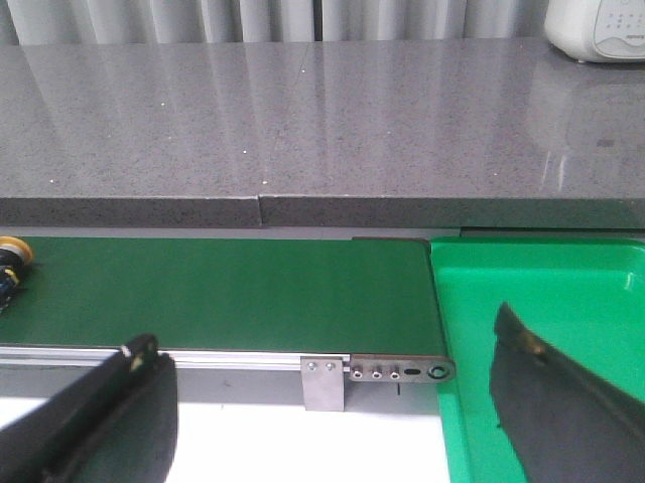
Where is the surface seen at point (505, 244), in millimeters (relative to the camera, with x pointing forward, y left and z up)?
(552, -206, -16)

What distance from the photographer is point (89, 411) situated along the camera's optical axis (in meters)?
0.081

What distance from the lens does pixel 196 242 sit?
1.678 ft

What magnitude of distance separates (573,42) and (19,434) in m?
0.967

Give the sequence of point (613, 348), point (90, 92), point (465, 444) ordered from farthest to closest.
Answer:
1. point (90, 92)
2. point (613, 348)
3. point (465, 444)

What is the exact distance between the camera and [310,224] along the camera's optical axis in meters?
0.554

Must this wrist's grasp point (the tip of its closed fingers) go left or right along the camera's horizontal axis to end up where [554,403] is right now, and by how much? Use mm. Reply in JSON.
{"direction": "right", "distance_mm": 38}

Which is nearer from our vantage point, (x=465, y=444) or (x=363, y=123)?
(x=465, y=444)

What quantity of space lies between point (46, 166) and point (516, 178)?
55.5 centimetres

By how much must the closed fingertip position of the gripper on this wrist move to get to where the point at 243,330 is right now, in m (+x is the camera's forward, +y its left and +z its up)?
(0.296, 0.066, -0.052)

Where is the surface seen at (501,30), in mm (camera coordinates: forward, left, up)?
(1046, -381, 417)

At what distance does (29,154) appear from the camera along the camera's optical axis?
641 mm

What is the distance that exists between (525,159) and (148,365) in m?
0.569

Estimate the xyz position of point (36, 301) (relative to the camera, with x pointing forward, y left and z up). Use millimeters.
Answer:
(450, 254, -64)

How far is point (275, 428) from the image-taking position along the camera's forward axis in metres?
0.417

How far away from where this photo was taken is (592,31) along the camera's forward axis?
81.3cm

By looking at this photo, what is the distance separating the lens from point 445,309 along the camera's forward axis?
20.58 inches

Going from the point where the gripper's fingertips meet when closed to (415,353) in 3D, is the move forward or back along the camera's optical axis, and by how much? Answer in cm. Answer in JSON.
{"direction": "forward", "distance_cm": 27.0}

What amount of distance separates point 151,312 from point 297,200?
192 mm

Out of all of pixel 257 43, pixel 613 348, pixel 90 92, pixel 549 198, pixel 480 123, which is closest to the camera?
pixel 613 348

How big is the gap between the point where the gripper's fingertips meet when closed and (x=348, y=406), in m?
0.338

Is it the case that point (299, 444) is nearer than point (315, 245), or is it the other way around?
point (299, 444)

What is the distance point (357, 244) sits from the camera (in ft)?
1.641

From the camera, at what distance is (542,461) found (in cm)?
9.3

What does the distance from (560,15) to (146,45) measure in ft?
2.673

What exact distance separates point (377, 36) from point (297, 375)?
32.18 inches

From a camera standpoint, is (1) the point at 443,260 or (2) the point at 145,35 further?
(2) the point at 145,35
